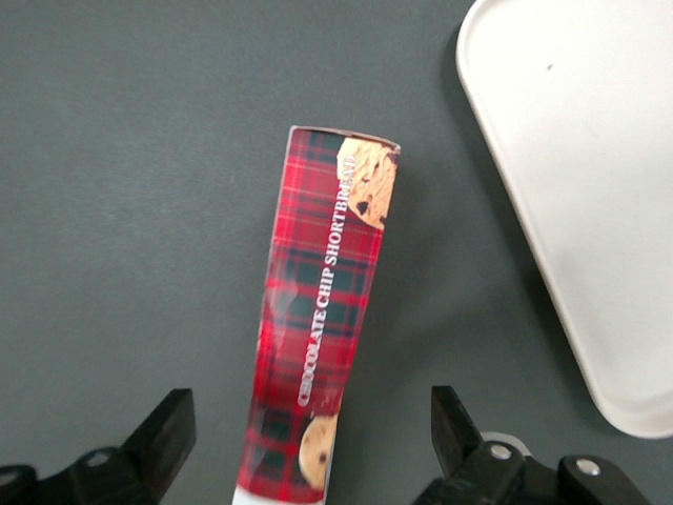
Does the gap between the lens and the spot at 260,52 exceed 38 cm? True or false?
Answer:
false
How much extra depth does the spot at 63,264 have over the red box located at 324,316, in centimeters?
Answer:
8.8 cm
Tell me how far into the scene the spot at 107,348 sits, measured from the camera. Answer in centimeters.
Answer:
24.1 cm
distance from camera to the spot at 332,487, in centimeters?
Answer:
25.0 cm
how far is it the red box located at 324,316 to the spot at 332,487
Answer in centimeters.
Answer:
15.9 cm
What's the distance from my viewpoint to the spot at 402,236, in centimeters?
Answer:
23.3 cm
Tell me how far into the scene the spot at 57,152 sits, measured from the camera. Answer in centimeters.
Answer:
22.7 cm
